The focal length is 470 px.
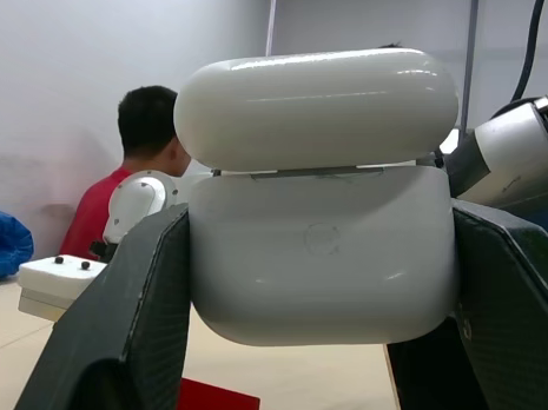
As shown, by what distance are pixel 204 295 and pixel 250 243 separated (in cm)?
1.4

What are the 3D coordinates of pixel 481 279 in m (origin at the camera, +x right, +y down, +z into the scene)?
(0.036, 0.013, 0.082)

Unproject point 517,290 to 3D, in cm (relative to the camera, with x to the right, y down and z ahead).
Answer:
(3.6, 1.3, 6.9)

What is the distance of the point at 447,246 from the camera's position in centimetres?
8.7

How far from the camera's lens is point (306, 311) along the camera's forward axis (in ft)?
0.282

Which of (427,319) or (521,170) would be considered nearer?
(427,319)

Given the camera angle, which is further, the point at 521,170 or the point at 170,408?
the point at 521,170

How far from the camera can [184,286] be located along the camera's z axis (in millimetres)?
90

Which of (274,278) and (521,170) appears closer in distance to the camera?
(274,278)

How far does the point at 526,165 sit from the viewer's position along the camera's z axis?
0.892 feet

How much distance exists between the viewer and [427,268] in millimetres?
84

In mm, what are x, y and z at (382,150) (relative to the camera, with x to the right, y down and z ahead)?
(20, -10, 86)

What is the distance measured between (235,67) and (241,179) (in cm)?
2.2

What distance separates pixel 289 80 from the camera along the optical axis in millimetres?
83

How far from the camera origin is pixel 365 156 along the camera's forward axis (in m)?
0.087

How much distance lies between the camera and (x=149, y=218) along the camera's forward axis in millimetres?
93

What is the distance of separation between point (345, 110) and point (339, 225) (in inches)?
0.84

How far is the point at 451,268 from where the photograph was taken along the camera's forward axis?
8.6 cm

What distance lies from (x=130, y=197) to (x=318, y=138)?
33.3cm

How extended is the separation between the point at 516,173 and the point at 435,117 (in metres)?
0.224
